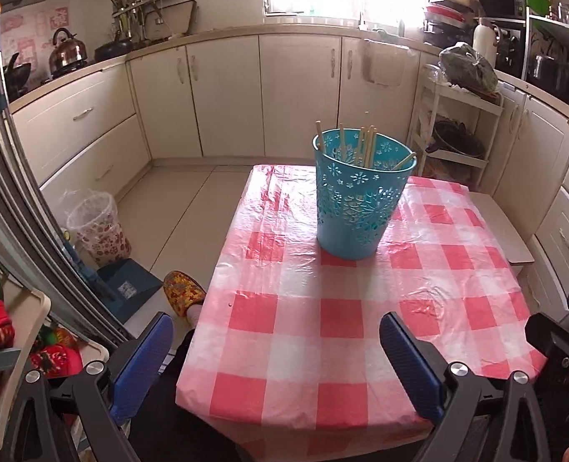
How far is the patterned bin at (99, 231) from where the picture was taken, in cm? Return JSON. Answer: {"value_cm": 76}
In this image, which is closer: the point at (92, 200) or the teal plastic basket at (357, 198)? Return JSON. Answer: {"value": "teal plastic basket at (357, 198)"}
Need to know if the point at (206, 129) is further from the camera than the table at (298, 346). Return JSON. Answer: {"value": true}
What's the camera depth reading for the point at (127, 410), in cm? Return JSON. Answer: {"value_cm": 6}
